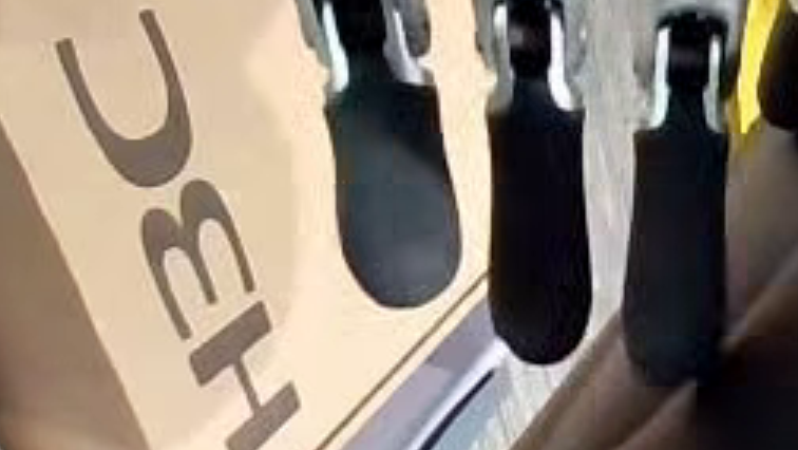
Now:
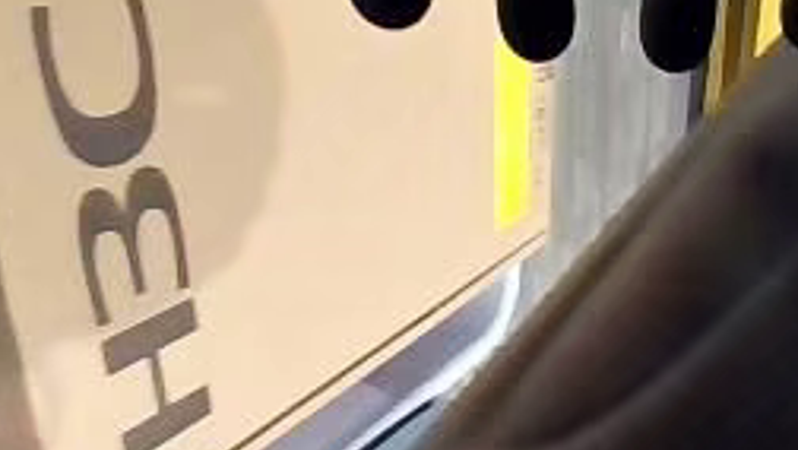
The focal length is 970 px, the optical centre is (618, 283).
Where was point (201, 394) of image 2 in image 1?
[288, 391]
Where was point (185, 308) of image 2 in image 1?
[257, 311]
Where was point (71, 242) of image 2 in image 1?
[140, 262]
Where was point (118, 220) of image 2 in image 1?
[179, 235]
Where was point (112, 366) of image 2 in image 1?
[202, 376]
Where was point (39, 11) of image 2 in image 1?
[63, 43]
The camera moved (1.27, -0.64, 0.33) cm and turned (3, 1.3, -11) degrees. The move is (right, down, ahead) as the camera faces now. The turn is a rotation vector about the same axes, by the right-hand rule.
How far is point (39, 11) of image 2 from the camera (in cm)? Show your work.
Same point in image 1: (63, 43)
Lens distortion: small
Corrected for the turn = (63, 43) rotated by (-3, -1.3, 11) degrees = (93, -10)
Shift in x = 93 - 39 = 54 px
Pixels from centre = 93 - 618 = -525 px
Depth = (focal length · move right - pixels from centre · move ahead) / shift = (970 · 1.27 - (-525) · 0.33) / 54 = (1231.9 - (-173.25)) / 54 = 1405.15 / 54 = 26.0 cm
